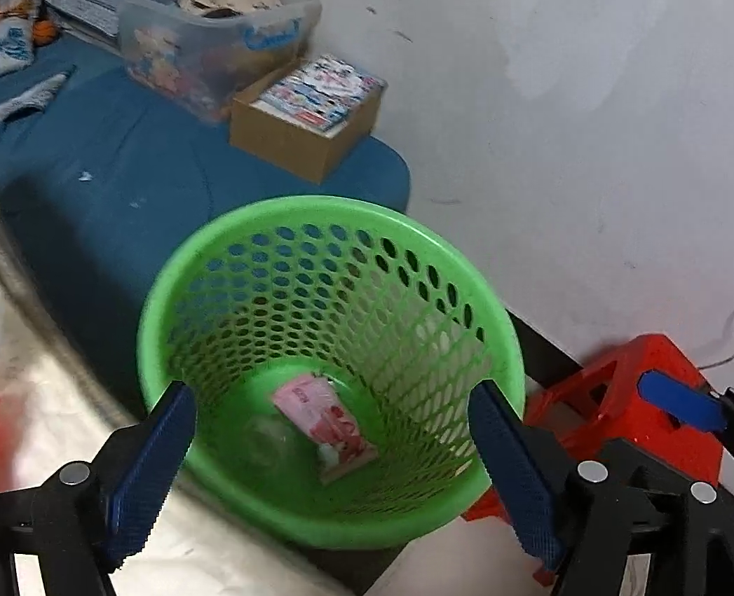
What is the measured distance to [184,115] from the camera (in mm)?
793

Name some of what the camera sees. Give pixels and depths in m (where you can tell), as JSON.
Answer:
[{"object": "green basket", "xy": [217, 253], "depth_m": 0.316}, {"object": "clear plastic cup", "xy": [270, 438]}, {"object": "clear storage bin", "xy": [217, 36]}]

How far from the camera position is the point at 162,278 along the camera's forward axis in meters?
0.271

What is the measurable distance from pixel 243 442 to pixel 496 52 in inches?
29.53

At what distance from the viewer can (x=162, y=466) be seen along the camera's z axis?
8.5 centimetres

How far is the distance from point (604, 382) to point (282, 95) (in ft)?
2.863

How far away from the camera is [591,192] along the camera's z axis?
73.8 centimetres

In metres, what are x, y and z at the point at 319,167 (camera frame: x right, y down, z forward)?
(-0.084, -0.234, 0.749)

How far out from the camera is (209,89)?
74.9 cm

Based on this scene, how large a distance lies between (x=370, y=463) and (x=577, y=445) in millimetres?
391

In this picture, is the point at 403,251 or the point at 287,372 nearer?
the point at 403,251

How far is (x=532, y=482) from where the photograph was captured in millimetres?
79

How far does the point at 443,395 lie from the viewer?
38.9cm

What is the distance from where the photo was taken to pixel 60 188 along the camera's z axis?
0.612 meters

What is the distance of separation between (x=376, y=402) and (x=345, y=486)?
0.363 feet

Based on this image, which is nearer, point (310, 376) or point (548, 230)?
point (310, 376)

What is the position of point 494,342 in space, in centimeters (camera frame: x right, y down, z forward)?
(10.1, 3.5, 33.0)

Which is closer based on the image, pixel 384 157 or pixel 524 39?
pixel 524 39
